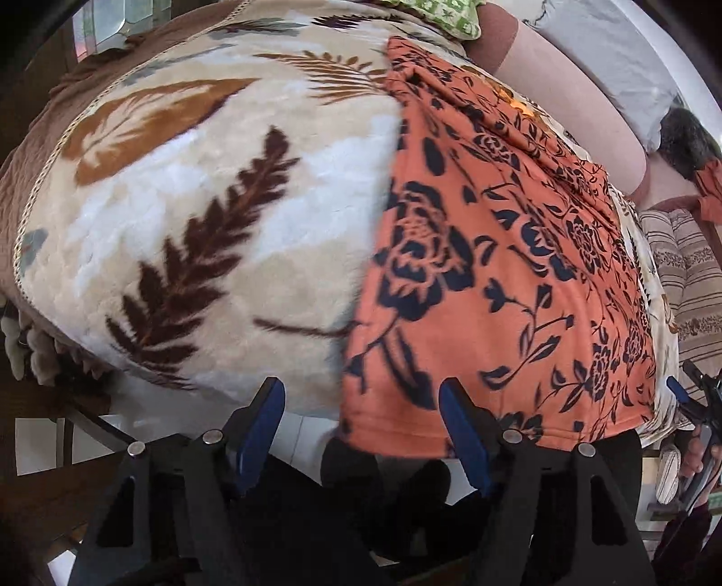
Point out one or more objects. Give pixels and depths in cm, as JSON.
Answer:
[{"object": "orange flowery cloth", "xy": [492, 280], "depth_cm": 14.3}, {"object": "leafy blanket", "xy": [190, 217], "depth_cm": 11.8}]

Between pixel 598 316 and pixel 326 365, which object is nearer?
pixel 326 365

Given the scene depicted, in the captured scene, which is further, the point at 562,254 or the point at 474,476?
the point at 562,254

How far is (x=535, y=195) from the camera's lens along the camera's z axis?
20.9cm

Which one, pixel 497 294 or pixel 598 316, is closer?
pixel 497 294

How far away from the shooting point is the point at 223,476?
6.1 centimetres

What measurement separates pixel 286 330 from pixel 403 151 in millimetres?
113

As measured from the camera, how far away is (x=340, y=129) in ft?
0.483

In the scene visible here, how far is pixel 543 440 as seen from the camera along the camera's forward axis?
16.2 centimetres

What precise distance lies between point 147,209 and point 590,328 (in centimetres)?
32.1

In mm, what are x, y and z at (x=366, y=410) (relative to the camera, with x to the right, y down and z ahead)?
(3, 47, 123)

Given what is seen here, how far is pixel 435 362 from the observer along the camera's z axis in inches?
5.19

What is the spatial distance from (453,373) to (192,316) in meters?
0.134

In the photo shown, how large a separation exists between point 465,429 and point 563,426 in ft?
0.533

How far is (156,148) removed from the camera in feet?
0.377

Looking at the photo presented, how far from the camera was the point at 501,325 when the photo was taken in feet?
0.478

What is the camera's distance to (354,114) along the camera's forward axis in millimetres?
149

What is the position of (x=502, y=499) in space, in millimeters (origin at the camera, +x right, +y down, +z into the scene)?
(34, 45, 48)
